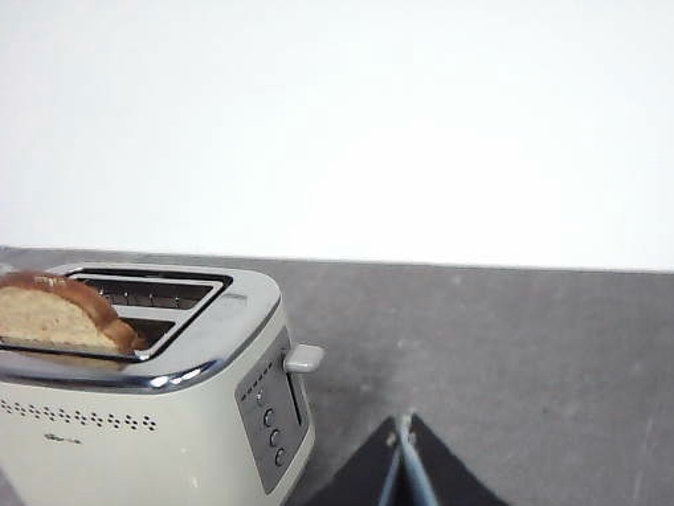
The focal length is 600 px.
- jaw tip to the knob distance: 14 inches
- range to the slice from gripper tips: 14 inches
